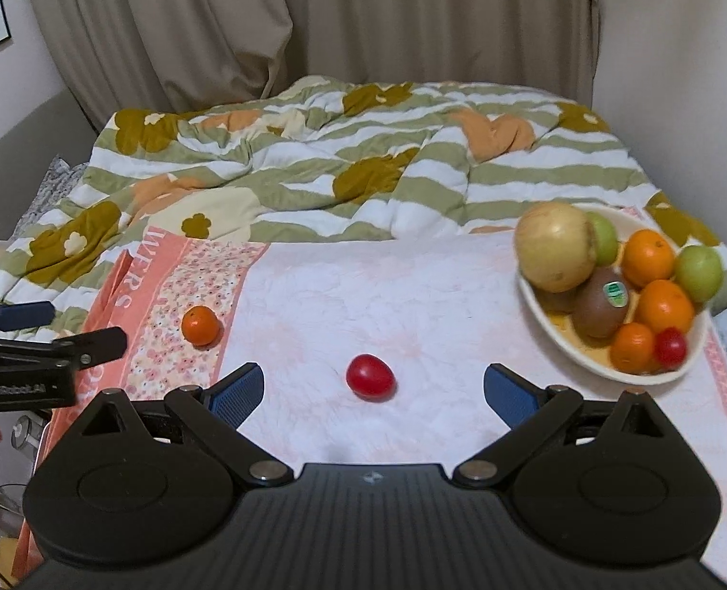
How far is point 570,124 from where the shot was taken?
80.1 cm

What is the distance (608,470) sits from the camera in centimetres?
4.8

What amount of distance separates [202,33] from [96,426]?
1.363 meters

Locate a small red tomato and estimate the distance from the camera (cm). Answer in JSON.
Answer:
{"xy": [370, 376], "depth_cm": 24.5}

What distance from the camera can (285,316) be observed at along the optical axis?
312mm

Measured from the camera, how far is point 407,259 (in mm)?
339

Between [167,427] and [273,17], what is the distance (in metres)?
1.258

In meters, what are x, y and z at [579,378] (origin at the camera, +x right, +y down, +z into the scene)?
(0.167, 0.067, 0.237)

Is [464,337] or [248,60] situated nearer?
[464,337]

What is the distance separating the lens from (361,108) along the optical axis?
966 millimetres

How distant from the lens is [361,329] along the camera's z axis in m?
0.294

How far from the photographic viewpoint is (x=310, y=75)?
1.151m

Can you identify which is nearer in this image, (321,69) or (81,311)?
(81,311)

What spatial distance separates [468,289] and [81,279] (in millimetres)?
875

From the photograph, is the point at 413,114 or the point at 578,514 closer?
the point at 578,514

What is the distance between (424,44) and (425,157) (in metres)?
0.735

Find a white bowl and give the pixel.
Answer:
(581, 354)

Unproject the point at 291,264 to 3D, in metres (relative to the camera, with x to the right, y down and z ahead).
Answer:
(-0.074, -0.031, 0.359)

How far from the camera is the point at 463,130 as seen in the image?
2.405 ft
